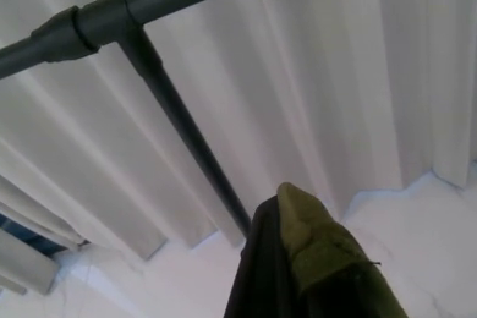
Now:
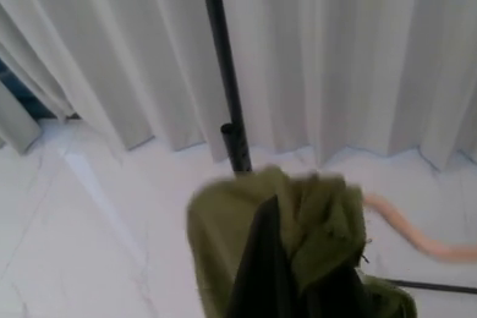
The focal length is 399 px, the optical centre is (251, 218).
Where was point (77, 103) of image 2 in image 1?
[84, 231]
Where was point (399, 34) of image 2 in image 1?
[378, 78]
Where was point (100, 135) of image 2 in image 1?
[115, 251]
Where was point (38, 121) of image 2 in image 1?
[52, 257]
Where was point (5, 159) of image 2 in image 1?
[31, 303]
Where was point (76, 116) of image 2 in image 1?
[87, 242]
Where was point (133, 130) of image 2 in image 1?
[145, 239]
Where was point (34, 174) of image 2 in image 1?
[62, 310]
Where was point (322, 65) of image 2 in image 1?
[311, 129]
